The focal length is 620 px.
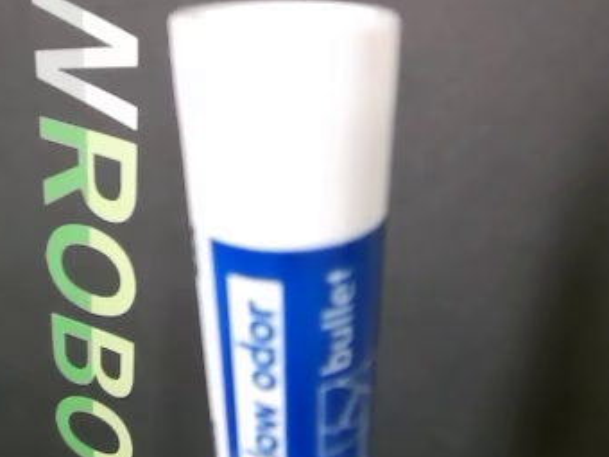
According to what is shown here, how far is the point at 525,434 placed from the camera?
0.197 m

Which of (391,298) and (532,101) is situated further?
(391,298)

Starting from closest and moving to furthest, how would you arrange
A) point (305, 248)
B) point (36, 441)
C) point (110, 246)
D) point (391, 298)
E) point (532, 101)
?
point (305, 248) → point (532, 101) → point (391, 298) → point (110, 246) → point (36, 441)

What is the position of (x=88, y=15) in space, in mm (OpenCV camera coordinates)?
(-66, -66, 192)

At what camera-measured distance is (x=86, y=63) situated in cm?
20.0

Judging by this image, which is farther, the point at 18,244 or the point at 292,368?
the point at 18,244

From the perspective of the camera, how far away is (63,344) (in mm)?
258

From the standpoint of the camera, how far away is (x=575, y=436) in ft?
0.627

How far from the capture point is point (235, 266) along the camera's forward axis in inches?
2.68

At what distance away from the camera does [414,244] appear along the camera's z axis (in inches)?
7.26

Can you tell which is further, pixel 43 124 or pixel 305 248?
pixel 43 124

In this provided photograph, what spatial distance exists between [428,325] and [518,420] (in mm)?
42

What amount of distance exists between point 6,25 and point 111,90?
0.042 m

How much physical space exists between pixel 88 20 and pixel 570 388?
0.184m

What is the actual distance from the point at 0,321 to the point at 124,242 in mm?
83

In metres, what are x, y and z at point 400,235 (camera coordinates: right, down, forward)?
(0.029, 0.002, 0.185)

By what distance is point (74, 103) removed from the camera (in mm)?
207

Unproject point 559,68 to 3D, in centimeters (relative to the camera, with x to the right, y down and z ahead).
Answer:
(6.3, -3.9, 15.2)

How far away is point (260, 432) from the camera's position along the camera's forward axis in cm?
7.8

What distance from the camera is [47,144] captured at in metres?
0.219

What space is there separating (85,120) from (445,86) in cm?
11.9

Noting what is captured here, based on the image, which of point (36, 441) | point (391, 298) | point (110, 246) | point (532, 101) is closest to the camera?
point (532, 101)

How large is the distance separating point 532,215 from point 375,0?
0.071 m
